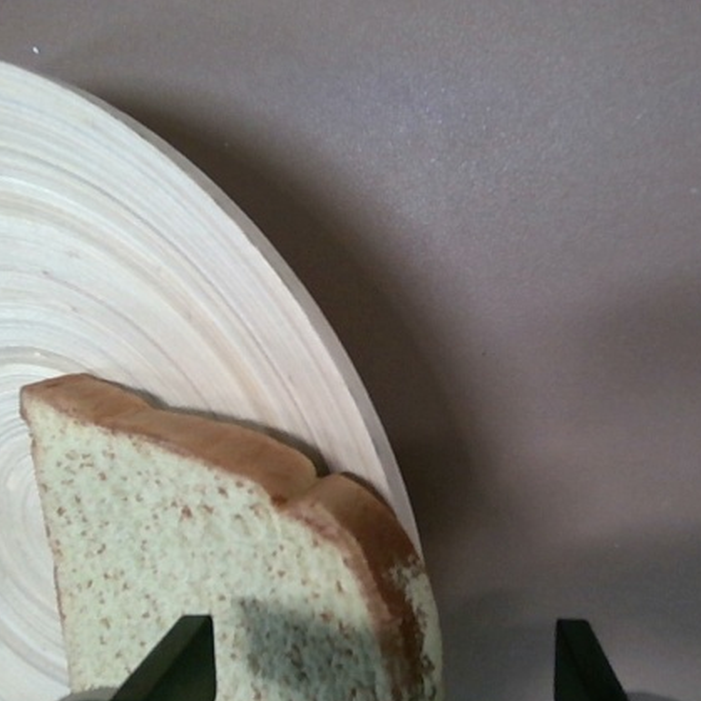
How far must you still advance to be level with the bread seen at (178, 512), in cm?
0.7 centimetres

For the round light-wood plate seen at (62, 245), give the up-or-down offset from the gripper's boresight in the wrist image. In cm, please.
10.2 centimetres up

Tool tip moves 1.7 centimetres along its heading. Still short of the round light-wood plate seen at (62, 245) afterwards? (yes/no)
yes

What's the left-right separation from the fingertips to the round light-wood plate seen at (62, 245), in cm?
9.4 centimetres to the left

Before grasping the bread seen at (178, 512), what lateral and vertical alignment move is needed, in cm?
5.5 centimetres to the left, 3.1 centimetres up

